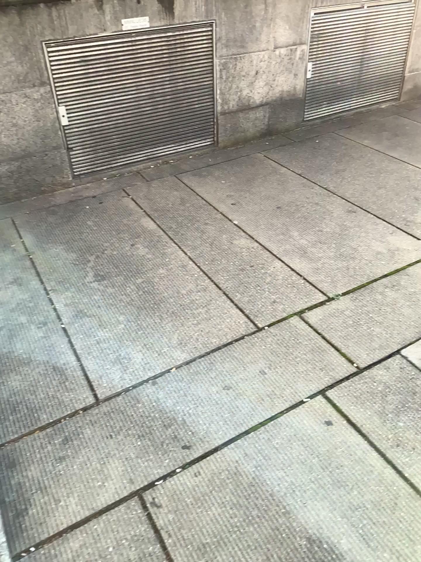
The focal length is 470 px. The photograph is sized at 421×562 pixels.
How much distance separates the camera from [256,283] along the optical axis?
2312mm

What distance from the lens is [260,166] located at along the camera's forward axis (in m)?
3.43

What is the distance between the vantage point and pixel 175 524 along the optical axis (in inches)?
55.0

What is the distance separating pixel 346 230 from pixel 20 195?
2138 millimetres

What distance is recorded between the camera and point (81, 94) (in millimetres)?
3039

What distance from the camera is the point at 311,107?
4133 millimetres

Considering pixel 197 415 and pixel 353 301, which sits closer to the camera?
pixel 197 415

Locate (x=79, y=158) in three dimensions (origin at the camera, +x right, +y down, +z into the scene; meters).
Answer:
(-0.91, -0.82, 3.25)

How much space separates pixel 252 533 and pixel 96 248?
1.73 m

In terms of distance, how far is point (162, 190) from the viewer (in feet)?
10.4

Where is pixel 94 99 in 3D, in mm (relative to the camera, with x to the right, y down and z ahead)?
(-767, -1171, 3096)

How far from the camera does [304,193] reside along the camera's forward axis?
3.08m

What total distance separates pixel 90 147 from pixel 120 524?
8.34ft

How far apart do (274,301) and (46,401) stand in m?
1.08

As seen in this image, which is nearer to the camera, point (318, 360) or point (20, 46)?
point (318, 360)

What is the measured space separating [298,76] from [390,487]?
3309mm

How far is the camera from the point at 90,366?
6.24ft

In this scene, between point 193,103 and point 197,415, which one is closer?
point 197,415

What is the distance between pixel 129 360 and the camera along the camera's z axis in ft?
6.31

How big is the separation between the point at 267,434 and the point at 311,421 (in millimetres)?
168

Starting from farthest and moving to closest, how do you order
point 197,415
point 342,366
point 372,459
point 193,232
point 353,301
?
point 193,232 > point 353,301 > point 342,366 > point 197,415 > point 372,459

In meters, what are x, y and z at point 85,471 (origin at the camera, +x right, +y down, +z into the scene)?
(-0.41, 0.65, 1.54)

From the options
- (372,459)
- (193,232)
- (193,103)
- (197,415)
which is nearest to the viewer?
(372,459)
